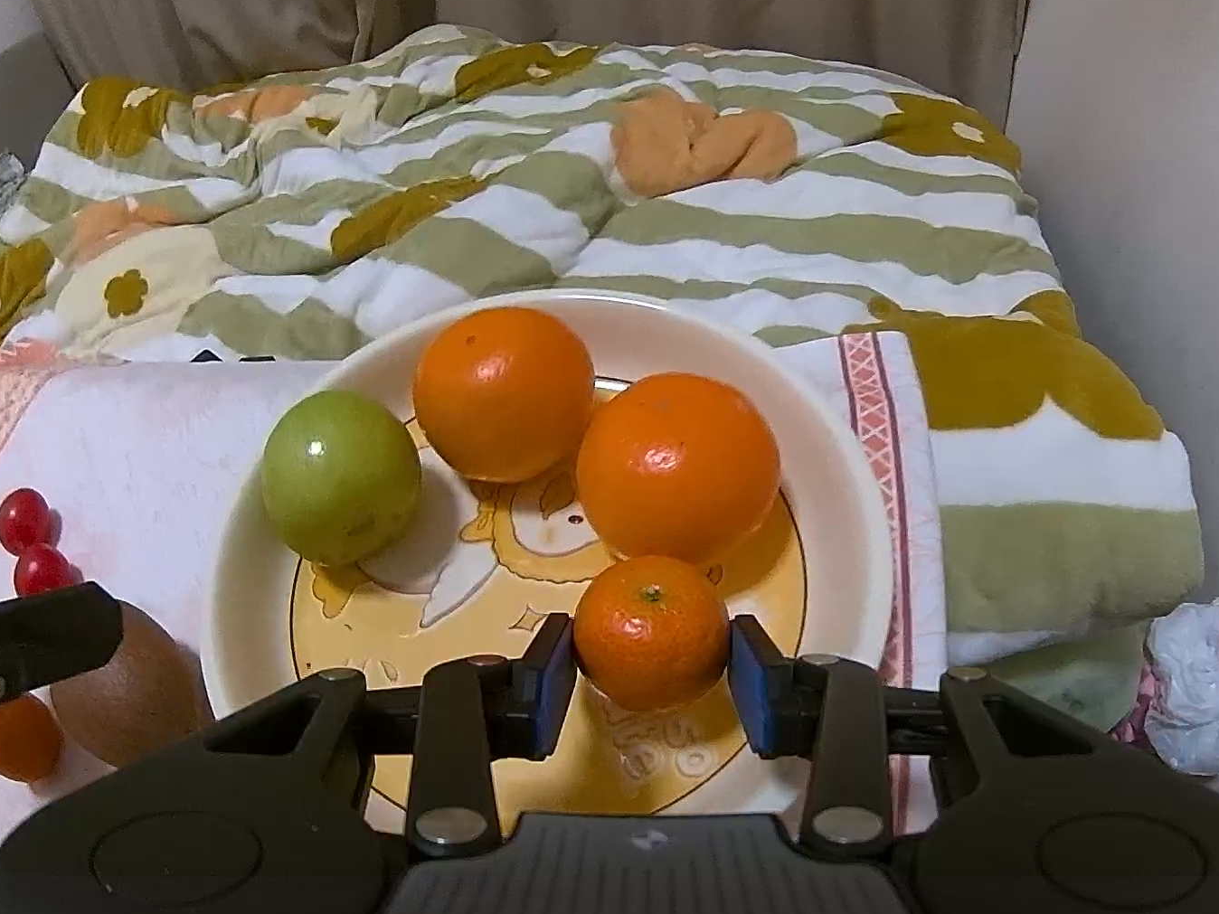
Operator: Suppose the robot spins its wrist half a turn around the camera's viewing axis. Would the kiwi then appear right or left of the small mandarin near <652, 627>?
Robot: right
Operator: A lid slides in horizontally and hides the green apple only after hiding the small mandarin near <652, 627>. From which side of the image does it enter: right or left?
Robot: right
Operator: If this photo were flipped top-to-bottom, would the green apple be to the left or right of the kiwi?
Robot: right
